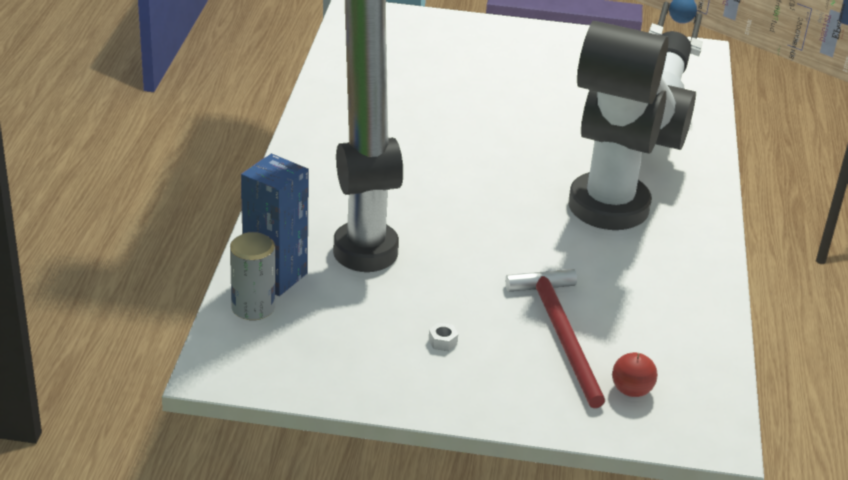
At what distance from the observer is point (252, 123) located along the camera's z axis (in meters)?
4.33

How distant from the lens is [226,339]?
6.937 feet

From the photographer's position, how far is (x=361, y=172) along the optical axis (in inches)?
85.21

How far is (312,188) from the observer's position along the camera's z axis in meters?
2.45

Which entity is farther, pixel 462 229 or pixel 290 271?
pixel 462 229

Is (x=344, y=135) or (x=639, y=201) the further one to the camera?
(x=344, y=135)

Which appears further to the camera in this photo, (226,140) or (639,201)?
(226,140)

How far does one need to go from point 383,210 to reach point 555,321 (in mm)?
321

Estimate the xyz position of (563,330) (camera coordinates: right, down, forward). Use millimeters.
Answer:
(209, 136, 2139)

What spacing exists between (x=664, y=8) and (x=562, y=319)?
817 mm

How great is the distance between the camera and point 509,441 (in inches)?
77.69

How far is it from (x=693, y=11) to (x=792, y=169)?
1720mm

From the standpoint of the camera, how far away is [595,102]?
7.565 feet

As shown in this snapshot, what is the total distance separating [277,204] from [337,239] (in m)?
0.20

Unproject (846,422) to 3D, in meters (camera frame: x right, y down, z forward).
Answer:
(1.004, 0.434, 3.394)

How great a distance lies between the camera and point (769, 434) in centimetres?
334.4

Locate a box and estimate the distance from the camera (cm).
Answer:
(279, 214), 211.3 cm

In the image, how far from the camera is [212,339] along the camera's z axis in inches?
83.17

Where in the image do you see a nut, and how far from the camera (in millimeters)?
(443, 337), 2115 millimeters
